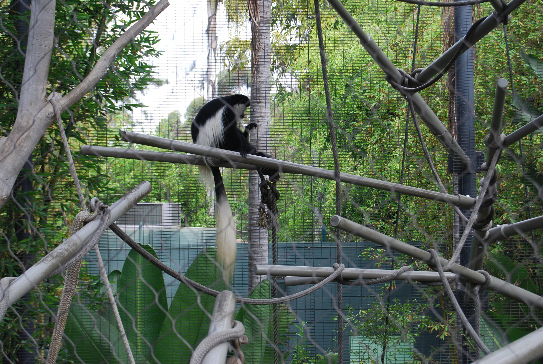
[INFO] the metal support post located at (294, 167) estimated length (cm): 258
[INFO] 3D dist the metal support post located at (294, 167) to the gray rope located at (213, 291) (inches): 44
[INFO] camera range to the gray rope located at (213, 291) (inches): 86
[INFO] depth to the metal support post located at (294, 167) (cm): 290
